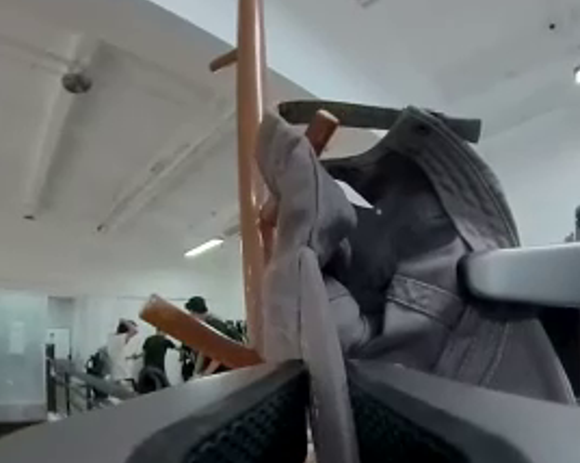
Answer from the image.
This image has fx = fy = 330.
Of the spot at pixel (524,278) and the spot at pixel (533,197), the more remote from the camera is the spot at pixel (533,197).
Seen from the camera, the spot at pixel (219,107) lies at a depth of 2.98 m.
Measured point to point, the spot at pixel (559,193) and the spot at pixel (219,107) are 3.82 m apart.
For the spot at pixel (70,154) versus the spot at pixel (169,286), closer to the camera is the spot at pixel (70,154).
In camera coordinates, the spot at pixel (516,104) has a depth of 3.08 m.
